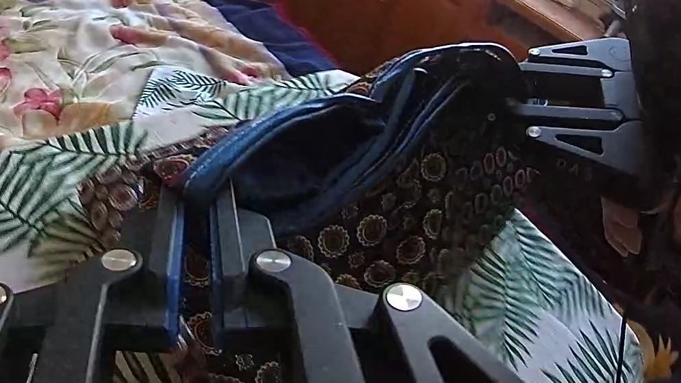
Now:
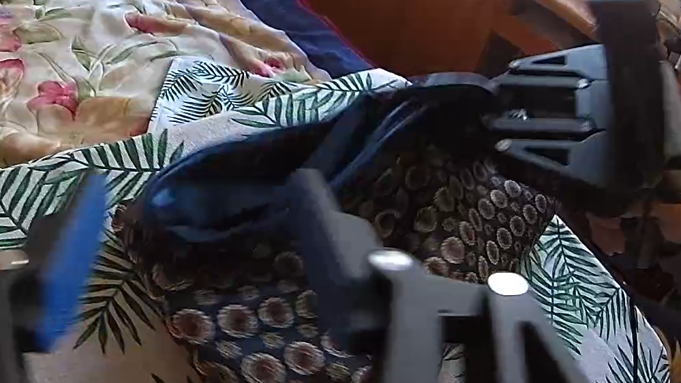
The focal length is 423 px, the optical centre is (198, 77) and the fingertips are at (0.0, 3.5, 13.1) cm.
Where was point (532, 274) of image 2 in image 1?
[484, 258]
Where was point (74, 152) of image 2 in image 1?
[50, 139]
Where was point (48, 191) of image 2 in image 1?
[25, 170]
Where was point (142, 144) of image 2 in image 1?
[110, 133]
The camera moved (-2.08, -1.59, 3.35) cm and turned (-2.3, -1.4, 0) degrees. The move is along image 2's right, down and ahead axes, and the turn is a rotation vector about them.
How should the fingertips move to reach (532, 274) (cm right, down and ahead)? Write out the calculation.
Same point in image 1: (484, 258)
Lens distortion: too large to triangulate
Depth by eye: about 19.5 cm
Right of the camera: about 22.7 cm
Down from the camera: about 13.4 cm
Offset = (right, down, depth) - fingertips = (22.7, 13.4, 19.5) - (0.0, 3.5, 13.1) = (22.7, 9.9, 6.4) cm
Is that point where the fingertips would close? no
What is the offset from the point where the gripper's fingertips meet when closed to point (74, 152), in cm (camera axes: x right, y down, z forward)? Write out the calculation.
Same point in image 1: (50, 139)
Lens distortion: small
Corrected for the turn = (50, 139) rotated by (2.3, 1.4, 0) degrees = (62, 121)
Disparity in y = 121 - 152 = -31 px
Pixels from centre = 121 - 77 = 44 px
Depth = (focal length * move down - pixels from centre * move ahead) / disparity = (423 * (-1.59) - 44 * 3.35) / (-31) = (-672.57 - 147.4) / (-31) = -819.97 / (-31) = 26.5 cm
Right of the camera: about -8.1 cm
Down from the camera: about 4.9 cm
Offset = (right, down, depth) - fingertips = (-8.1, 4.9, 26.5) - (0.0, 3.5, 13.1) = (-8.1, 1.4, 13.4) cm
Is that point where the fingertips would close? no
